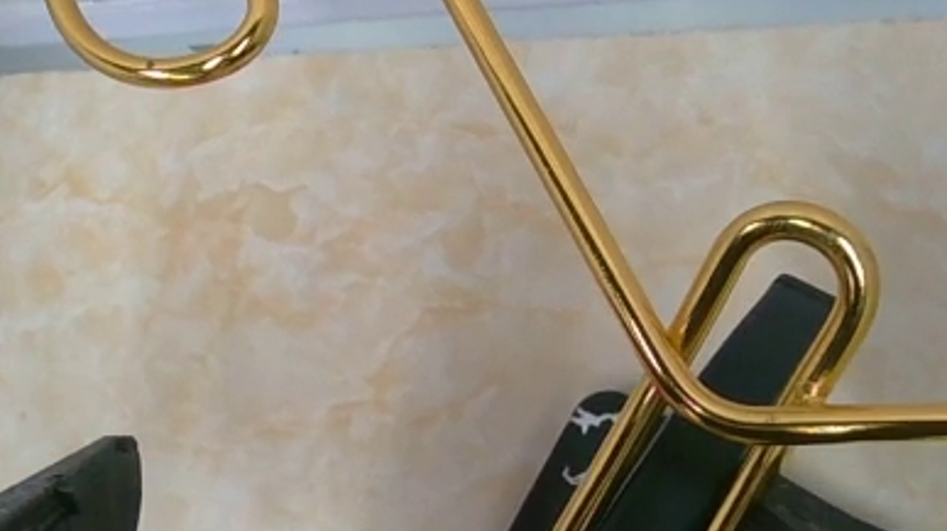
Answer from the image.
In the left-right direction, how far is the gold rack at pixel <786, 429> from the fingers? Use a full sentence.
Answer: The left-right offset of the gold rack at pixel <786, 429> with respect to the end effector is 47 mm right.
